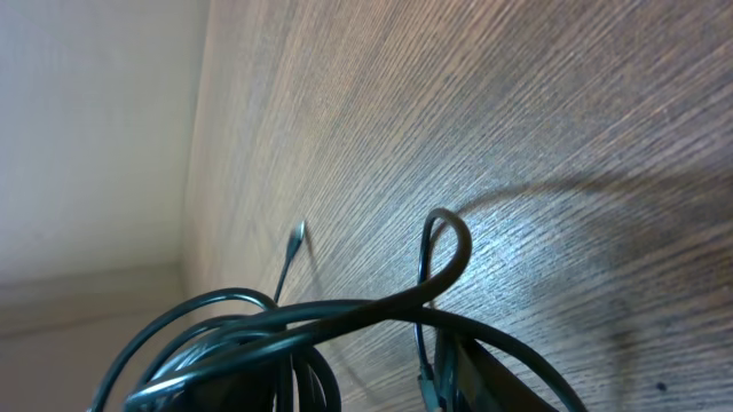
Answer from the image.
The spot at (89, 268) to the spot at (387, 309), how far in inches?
Roughly 38.0 inches

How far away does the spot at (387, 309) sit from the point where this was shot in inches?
Roughly 3.1 inches

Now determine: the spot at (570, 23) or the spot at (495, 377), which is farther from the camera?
The spot at (570, 23)

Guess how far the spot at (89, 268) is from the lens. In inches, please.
Roughly 32.2 inches

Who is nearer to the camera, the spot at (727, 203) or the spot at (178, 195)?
The spot at (727, 203)

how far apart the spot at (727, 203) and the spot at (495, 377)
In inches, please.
Roughly 2.7 inches

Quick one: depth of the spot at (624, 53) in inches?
Roughly 3.8 inches

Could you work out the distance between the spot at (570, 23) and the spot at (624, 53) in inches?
Roughly 0.7 inches

